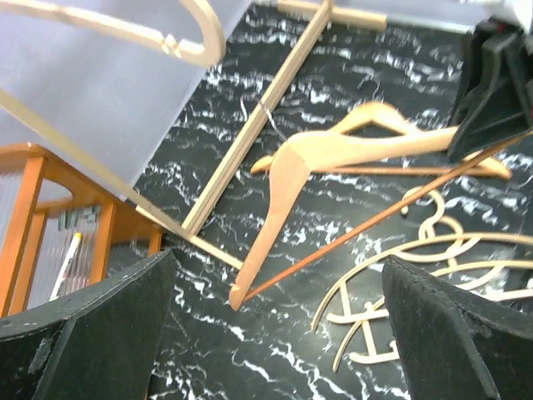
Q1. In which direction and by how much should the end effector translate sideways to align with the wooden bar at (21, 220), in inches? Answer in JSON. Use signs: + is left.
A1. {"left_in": 11}

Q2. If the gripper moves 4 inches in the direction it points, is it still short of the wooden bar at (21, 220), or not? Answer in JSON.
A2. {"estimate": true}

